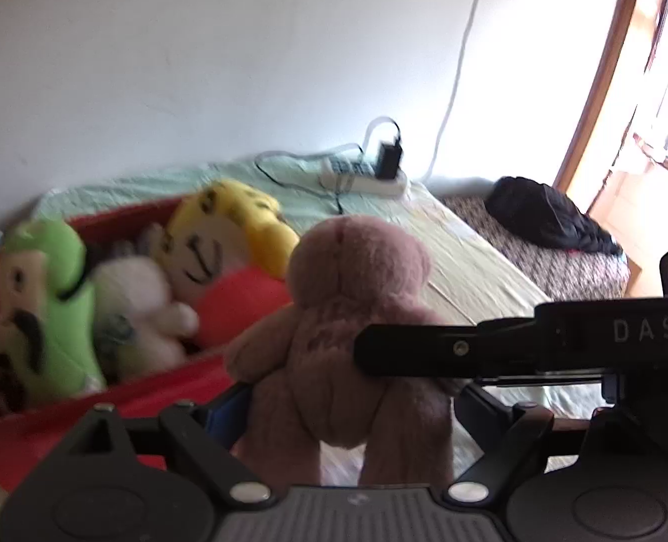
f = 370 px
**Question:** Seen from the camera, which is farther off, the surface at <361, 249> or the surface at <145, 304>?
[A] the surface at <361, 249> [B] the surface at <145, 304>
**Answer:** B

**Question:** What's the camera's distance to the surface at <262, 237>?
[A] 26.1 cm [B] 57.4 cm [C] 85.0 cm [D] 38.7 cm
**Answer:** A

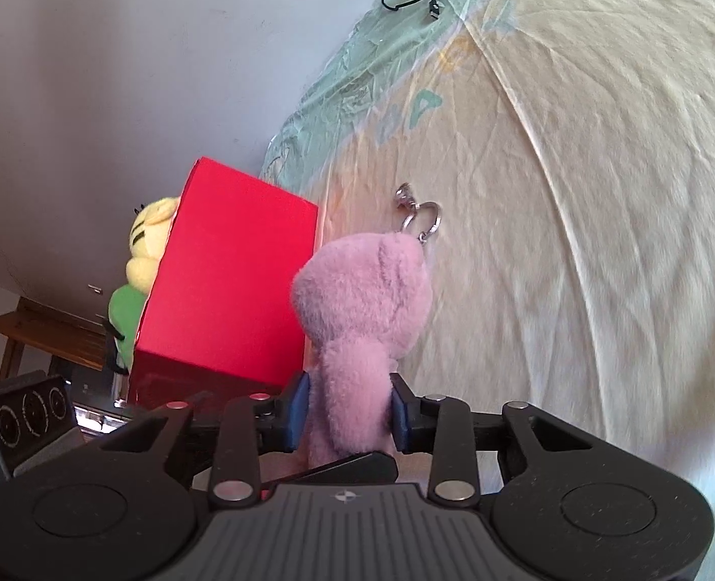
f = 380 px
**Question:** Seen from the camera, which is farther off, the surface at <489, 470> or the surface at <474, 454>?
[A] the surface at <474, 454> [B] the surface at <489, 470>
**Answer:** B

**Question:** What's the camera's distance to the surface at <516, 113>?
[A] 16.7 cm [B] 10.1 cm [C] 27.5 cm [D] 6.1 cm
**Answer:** A

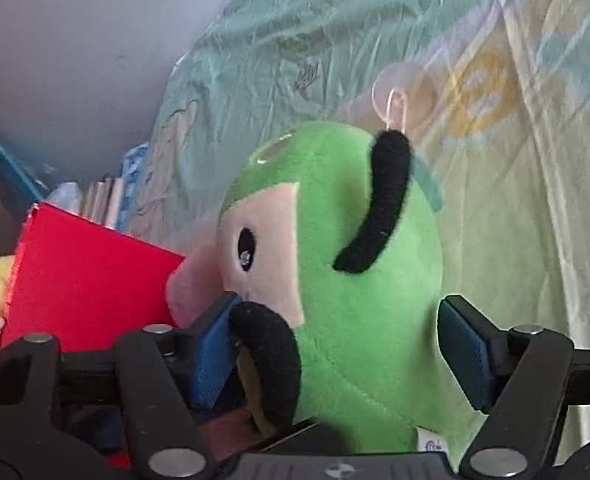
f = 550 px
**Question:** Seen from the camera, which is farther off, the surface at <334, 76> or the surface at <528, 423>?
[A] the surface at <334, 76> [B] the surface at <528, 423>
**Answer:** A

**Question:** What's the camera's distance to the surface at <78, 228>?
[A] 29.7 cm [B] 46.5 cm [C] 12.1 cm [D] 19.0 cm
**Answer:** A

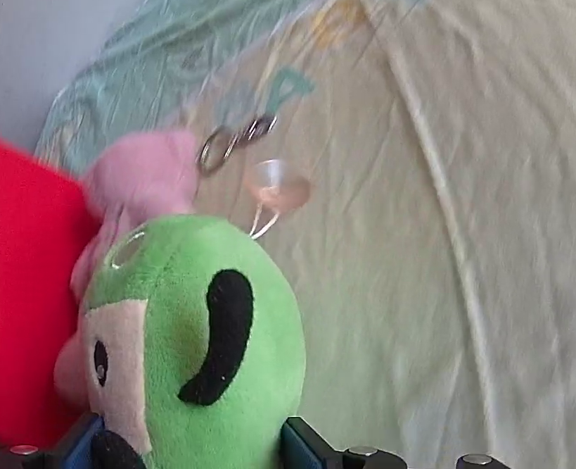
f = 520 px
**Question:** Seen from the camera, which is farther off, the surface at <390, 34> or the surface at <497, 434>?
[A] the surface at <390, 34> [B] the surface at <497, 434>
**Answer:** A

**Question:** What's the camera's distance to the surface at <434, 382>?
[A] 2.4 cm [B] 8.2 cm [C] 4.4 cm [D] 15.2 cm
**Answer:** D

